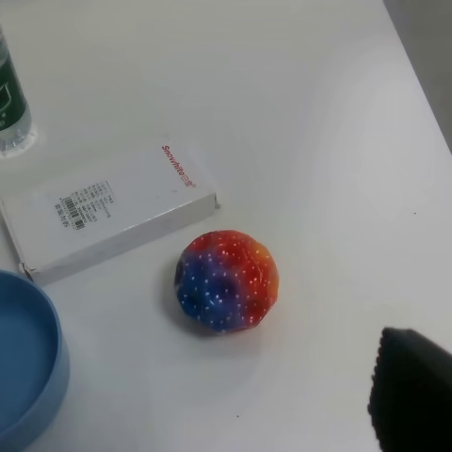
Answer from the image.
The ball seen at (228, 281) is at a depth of 35.4 cm.
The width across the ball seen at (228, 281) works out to 6.7 cm.
